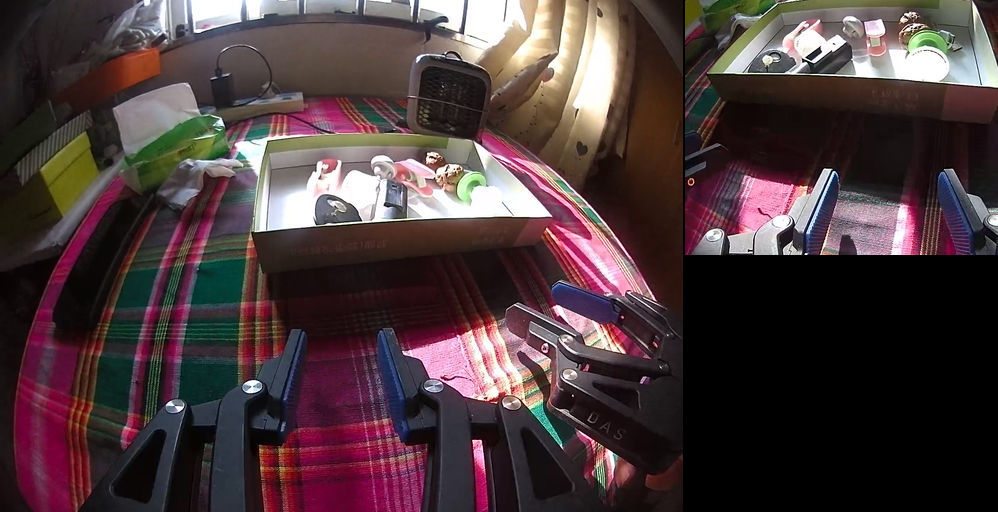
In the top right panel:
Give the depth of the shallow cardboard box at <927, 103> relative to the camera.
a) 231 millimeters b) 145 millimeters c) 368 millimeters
b
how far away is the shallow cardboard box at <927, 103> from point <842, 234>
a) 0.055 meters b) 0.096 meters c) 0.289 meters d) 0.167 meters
b
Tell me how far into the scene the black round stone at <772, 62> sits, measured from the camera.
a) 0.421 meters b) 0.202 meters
b
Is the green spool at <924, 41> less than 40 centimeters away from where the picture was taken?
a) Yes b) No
a
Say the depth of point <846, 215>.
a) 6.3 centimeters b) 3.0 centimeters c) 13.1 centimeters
c
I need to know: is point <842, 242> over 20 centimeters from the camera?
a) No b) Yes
a
